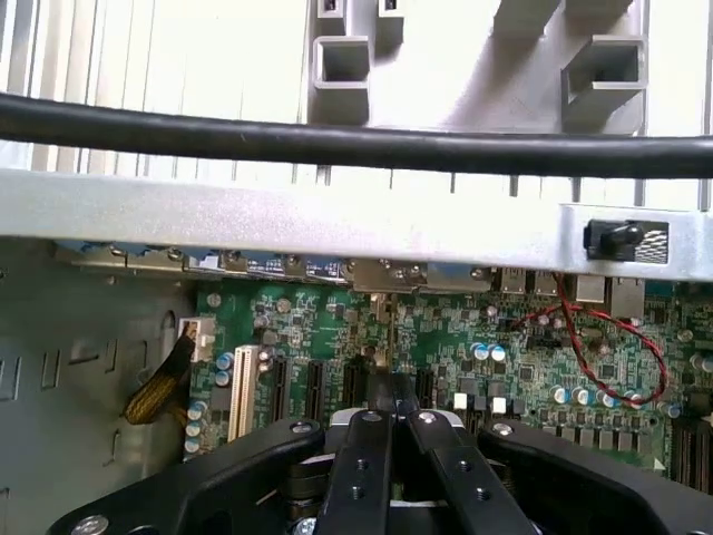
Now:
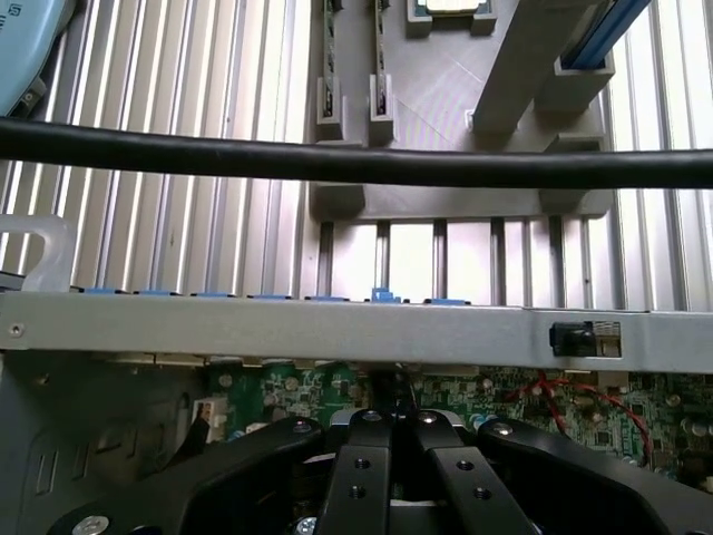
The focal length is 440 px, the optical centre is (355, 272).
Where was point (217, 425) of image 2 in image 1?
[205, 344]
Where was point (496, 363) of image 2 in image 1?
[520, 265]
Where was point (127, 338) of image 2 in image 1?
[83, 223]
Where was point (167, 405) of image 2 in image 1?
[151, 322]
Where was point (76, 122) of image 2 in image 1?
[43, 9]
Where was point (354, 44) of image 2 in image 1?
out of view
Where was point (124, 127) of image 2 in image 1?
[99, 19]
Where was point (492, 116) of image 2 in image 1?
[517, 16]
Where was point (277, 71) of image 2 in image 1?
out of view
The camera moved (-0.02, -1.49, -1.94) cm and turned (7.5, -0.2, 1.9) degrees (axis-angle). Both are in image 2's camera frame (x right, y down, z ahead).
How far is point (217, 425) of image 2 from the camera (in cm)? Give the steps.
In image 1: (205, 344)
Lens distortion: small
Corrected for the turn = (205, 344) rotated by (-7.5, 0.2, -1.9) degrees = (206, 410)
Disparity in y = 410 - 425 = -15 px
Pixels from centre = 410 - 272 = 138 px
Depth = (focal length * move down - pixels from centre * move ahead) / disparity = (440 * (-1.49) - 138 * (-1.94)) / (-15) = (-655.6 - (-267.72)) / (-15) = -387.88 / (-15) = 25.9 cm
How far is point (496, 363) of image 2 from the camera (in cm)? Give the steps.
In image 1: (520, 265)
Lens distortion: small
Corrected for the turn = (520, 265) rotated by (-7.5, 0.2, -1.9) degrees = (523, 317)
Disparity in y = 317 - 363 = -46 px
Pixels from centre = 317 - 272 = 45 px
Depth = (focal length * move down - pixels from centre * move ahead) / disparity = (440 * (-1.49) - 45 * (-1.94)) / (-46) = (-655.6 - (-87.3)) / (-46) = -568.3 / (-46) = 12.4 cm
